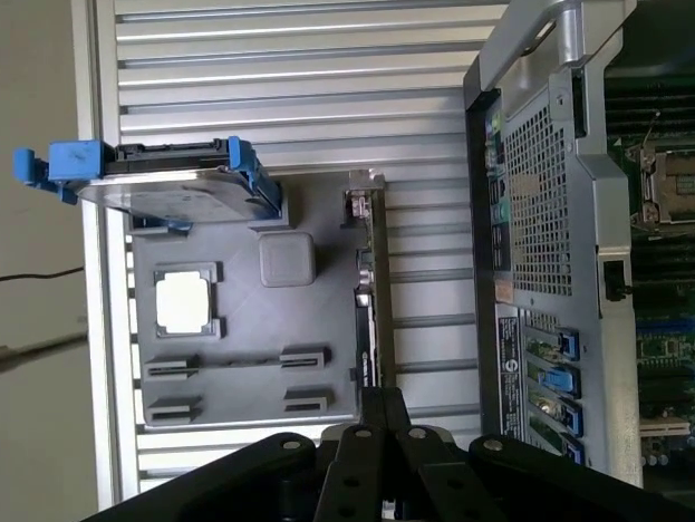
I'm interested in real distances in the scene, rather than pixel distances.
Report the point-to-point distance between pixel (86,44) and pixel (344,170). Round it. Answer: Roughly 25 cm
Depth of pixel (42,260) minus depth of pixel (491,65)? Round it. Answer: Roughly 92 cm
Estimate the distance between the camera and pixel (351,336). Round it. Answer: Roughly 37 cm
